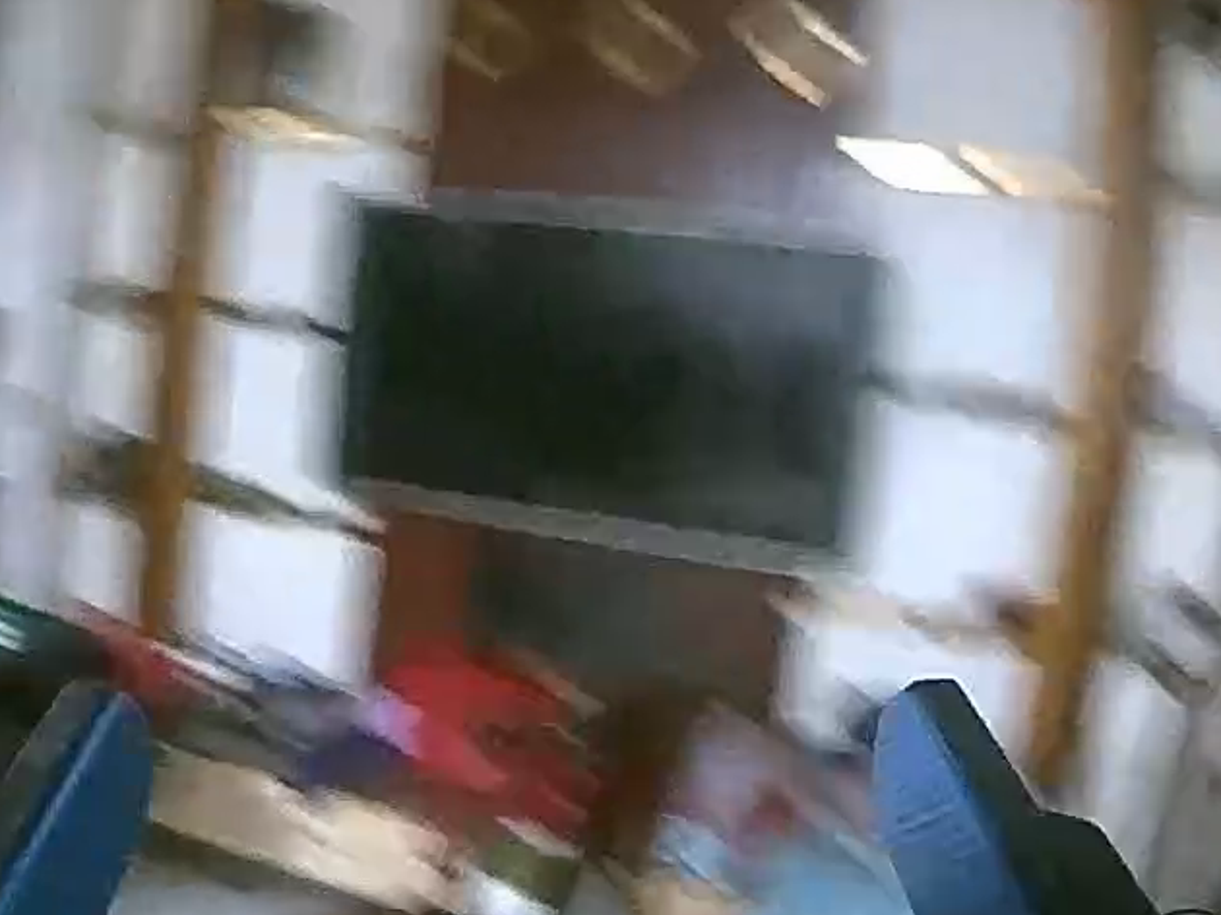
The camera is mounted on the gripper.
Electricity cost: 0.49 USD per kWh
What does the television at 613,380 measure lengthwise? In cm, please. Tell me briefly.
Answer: Estimated 111 centimetres.
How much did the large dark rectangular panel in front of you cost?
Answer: I can't tell its cost from a photo.
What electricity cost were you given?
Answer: 0.49 USD per kWh
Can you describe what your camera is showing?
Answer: A blurred, tilted indoor view shows a large dark screen-like rectangle between bright white panes with brown uprights, colourful clutter below it, and blue gripper fingers at the lower edges.
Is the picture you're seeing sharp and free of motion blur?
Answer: No, it's very blurry.
